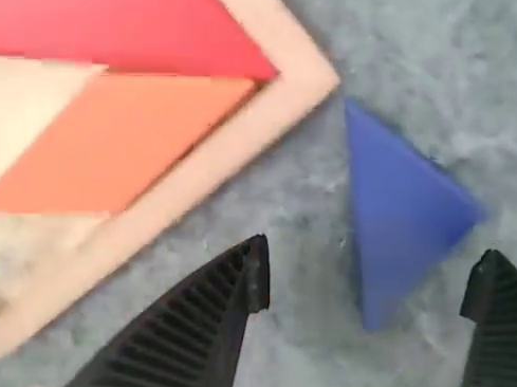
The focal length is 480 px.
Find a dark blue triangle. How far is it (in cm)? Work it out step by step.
Position in the image: (395, 209)
Edge pixels: (351, 214), (482, 207)
Span in pixels = √((482 - 351)² + (214 - 207)²) = 131 px
Physical span ≈ 3.7 cm
Depth = focal length · physical span / span in pixels = 480 · 3.7 / 131 = 13.6 cm
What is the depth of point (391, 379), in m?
0.165
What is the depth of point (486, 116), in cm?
13.1
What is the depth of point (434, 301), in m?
0.154
